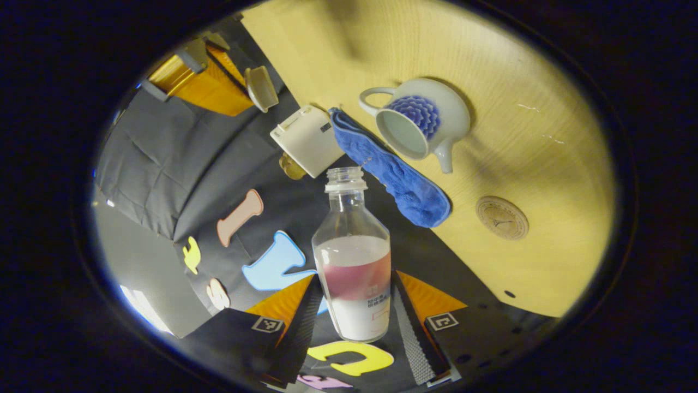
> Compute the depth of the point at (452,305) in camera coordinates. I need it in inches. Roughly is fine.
Somewhere near 3 in.
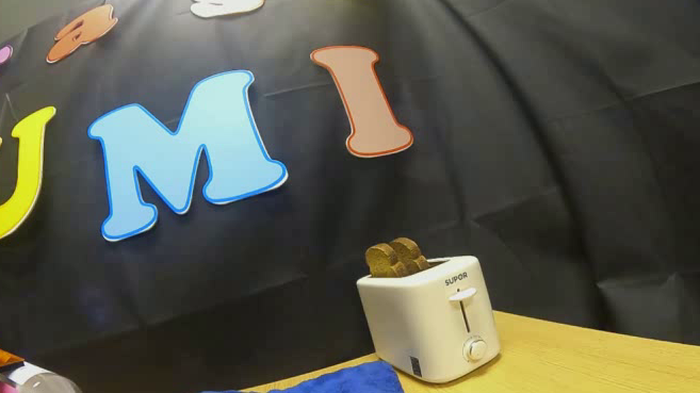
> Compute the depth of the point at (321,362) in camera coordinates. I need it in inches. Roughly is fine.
Somewhere near 20 in.
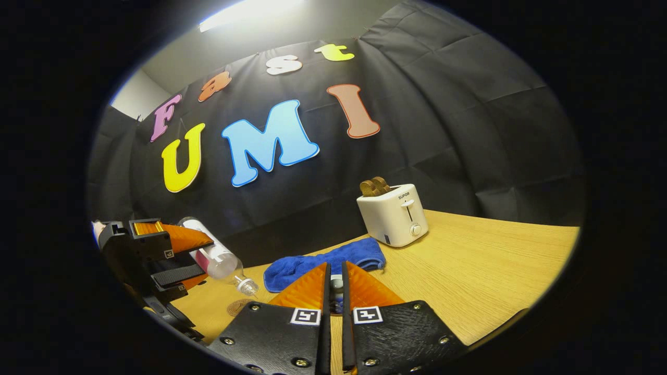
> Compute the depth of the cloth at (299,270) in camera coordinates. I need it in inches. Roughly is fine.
Somewhere near 15 in.
